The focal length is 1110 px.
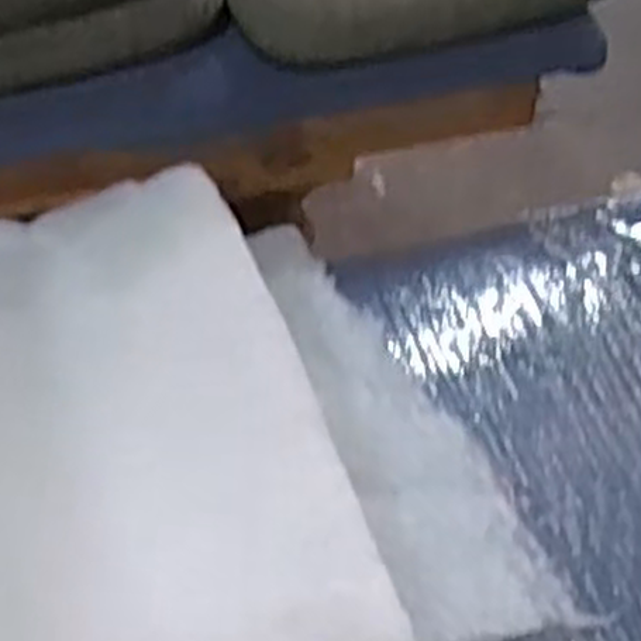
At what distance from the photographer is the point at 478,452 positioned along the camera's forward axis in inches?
36.50

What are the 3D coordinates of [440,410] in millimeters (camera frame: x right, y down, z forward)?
(103, 78, 954)

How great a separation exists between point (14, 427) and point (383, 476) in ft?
0.977

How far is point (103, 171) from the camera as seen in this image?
1.075 m

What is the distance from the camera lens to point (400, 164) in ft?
7.074

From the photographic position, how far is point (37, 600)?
0.778m

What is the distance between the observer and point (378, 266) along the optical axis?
1.083 m

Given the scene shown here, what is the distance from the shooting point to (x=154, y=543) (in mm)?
797

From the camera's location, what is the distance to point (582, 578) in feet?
2.791

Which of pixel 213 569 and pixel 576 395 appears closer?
pixel 213 569

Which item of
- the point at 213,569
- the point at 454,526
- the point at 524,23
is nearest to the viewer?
the point at 213,569

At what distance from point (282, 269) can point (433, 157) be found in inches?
46.04

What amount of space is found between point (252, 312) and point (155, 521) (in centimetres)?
20.6

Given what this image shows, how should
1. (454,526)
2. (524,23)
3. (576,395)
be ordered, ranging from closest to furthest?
1. (454,526)
2. (576,395)
3. (524,23)

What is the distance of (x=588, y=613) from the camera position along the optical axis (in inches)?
32.75

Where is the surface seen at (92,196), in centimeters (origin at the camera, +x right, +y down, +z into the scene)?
(-21.7, -11.7, 105.3)

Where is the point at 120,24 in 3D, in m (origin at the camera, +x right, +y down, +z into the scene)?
(-0.190, -0.279, 1.063)

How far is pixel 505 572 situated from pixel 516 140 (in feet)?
4.685

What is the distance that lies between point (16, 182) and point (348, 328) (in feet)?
1.160

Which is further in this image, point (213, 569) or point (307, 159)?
point (307, 159)

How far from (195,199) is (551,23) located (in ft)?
1.284

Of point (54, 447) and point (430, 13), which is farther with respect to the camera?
point (430, 13)

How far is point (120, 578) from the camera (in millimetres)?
782
